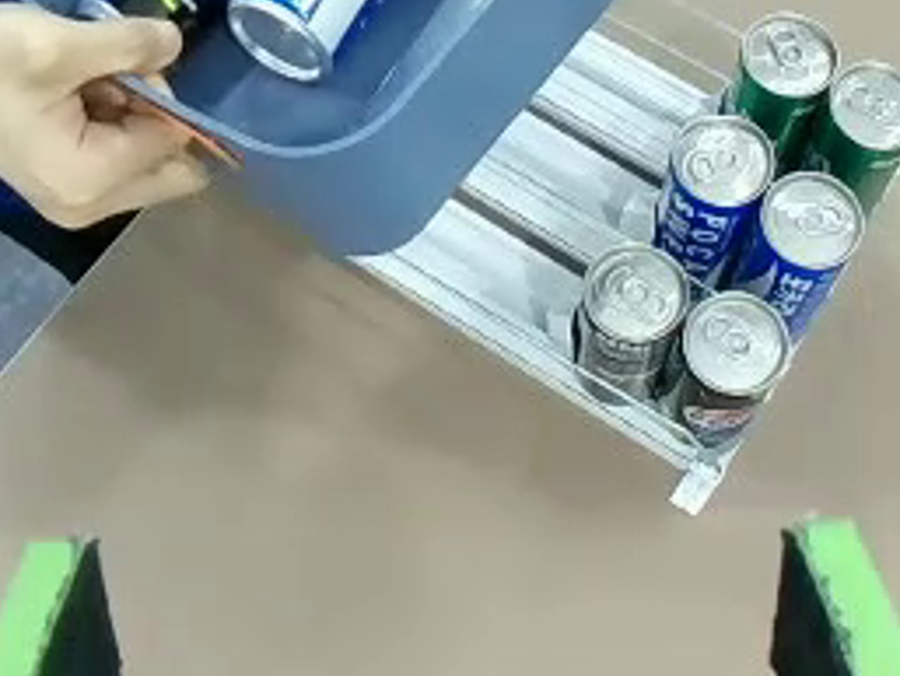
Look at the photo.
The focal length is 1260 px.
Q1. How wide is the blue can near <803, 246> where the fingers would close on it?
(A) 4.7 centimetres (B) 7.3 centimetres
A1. A

